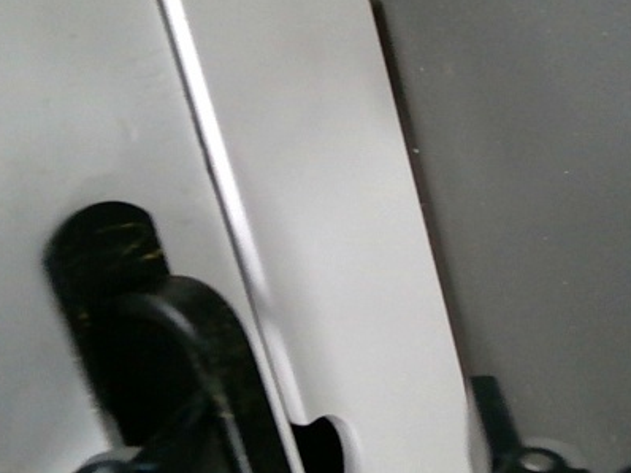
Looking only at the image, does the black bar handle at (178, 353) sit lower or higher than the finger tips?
higher
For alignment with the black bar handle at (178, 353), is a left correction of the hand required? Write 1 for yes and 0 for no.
1
